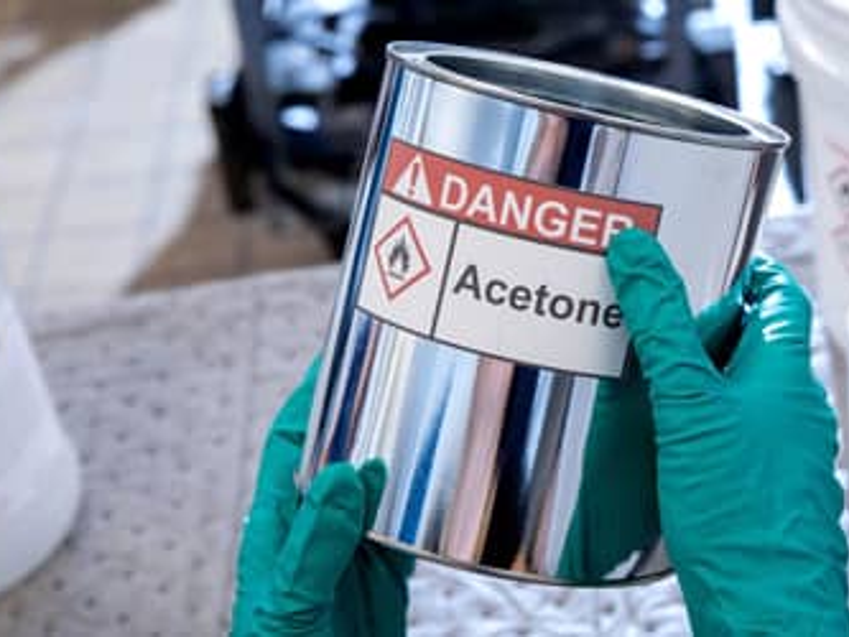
width of the silver metal can at (518, 304) in scene (inches) ... 4.3
depth at the hazard label at (498, 263) (inches) ... 28.6
real length of the silver metal can at (518, 304) (inches) ... 6.0
the silver metal can at (518, 304) distance from the hazard label at (498, 263) (inches) ... 0.5
